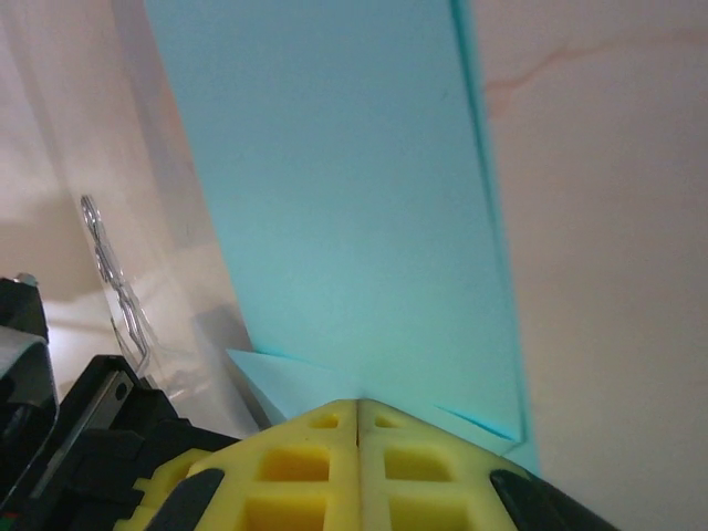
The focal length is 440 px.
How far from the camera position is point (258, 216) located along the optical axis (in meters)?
0.105

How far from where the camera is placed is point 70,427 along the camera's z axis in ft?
0.464

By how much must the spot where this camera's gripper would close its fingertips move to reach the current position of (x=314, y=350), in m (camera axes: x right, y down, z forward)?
(-0.010, -0.013, 0.011)

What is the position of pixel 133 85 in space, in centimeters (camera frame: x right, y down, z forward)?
(-9.0, -7.4, 17.8)

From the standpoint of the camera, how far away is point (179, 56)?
11.0 cm

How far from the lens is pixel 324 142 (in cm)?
7.7

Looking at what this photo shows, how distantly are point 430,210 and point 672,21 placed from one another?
33 millimetres

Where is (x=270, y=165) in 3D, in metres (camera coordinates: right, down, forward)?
(-0.017, -0.022, 0.093)

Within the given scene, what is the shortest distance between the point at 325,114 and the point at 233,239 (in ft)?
0.192

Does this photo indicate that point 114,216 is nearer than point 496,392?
No

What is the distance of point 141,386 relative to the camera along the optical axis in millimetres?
174

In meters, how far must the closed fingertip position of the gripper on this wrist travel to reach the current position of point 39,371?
0.078

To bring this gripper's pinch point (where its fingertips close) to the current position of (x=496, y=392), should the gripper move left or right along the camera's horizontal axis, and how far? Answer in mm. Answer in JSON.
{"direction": "right", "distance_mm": 20}

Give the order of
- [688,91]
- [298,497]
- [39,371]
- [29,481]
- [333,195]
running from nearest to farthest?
[688,91], [298,497], [333,195], [39,371], [29,481]

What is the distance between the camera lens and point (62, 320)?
67.0 cm

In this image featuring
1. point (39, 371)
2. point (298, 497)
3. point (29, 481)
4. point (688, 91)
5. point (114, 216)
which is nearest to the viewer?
point (688, 91)

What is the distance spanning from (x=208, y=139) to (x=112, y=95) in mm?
145

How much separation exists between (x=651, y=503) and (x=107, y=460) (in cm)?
13.7

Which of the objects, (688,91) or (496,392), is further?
(496,392)

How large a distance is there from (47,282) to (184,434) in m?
0.652

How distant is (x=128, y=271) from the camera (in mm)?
369

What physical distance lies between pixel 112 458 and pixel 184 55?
11.7 centimetres

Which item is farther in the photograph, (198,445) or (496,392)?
(198,445)

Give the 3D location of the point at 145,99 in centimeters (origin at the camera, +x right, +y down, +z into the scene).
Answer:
(-8.1, -6.6, 17.0)

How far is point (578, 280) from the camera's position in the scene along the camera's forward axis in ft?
0.160

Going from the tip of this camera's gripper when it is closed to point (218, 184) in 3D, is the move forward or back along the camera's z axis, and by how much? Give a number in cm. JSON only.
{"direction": "forward", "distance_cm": 2.4}

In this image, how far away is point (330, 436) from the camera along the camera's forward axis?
0.241 ft
